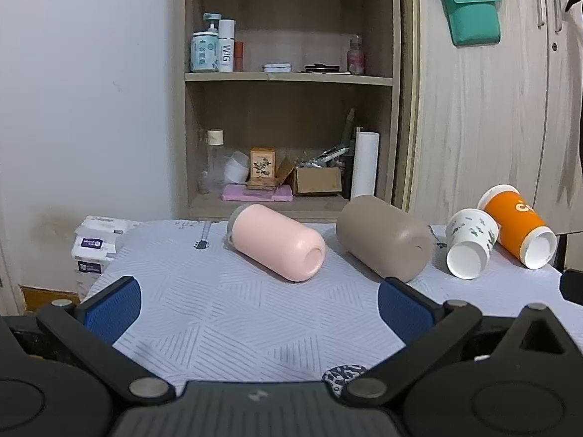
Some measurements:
Can the hand, opened 10 centimetres, get around the tall pink cup at (x=282, y=244)?
yes

How far would I have to move to get from the tall pink cup at (x=282, y=244) to the orange paper cup at (x=525, y=235) in a straight line?
About 32.2 centimetres apart.

